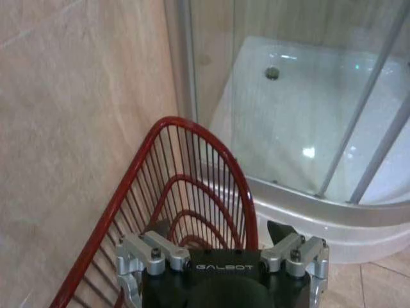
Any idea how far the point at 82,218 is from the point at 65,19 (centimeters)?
18.0 centimeters
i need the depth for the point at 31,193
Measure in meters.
0.217 meters
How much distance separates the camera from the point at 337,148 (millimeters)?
474 millimeters
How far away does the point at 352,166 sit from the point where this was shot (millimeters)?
476 millimeters
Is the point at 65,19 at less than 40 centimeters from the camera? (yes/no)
yes
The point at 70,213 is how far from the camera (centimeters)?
26.0 centimeters
